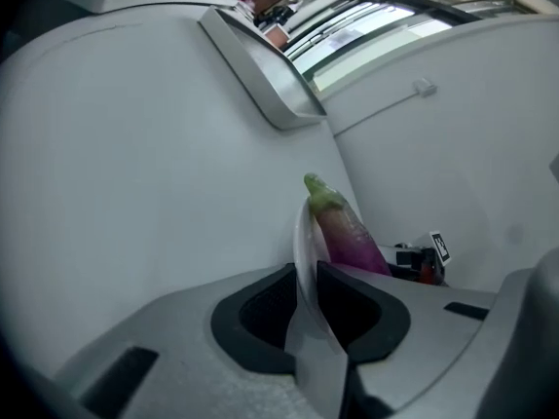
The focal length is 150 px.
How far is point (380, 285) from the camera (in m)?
0.069
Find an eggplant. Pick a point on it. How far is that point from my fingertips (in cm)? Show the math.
Where the fingertips would meet: pixel (311, 257), depth ≈ 11.0 cm
Eggplant: pixel (347, 232), depth ≈ 11.6 cm
Ahead = object depth - fingertip depth = 11.6 - 11.0 = 0.6 cm
Right of the fingertips ≈ 3.0 cm
Down from the fingertips ≈ -1.9 cm
Total distance = √(ahead² + right² + down²) = √(0.6² + 3.0² + (-1.9)²) = 3.6 cm
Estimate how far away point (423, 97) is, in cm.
45.7
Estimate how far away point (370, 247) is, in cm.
11.3
